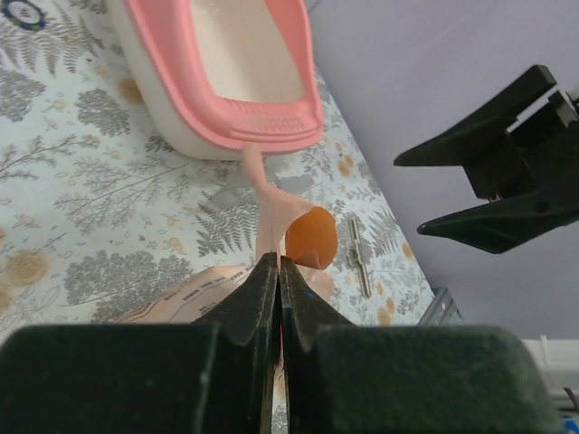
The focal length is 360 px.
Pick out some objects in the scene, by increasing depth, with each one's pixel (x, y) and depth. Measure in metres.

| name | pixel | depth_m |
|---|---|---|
| pink and white litter box | [214, 78] | 0.552 |
| thin metal tool | [355, 259] | 0.637 |

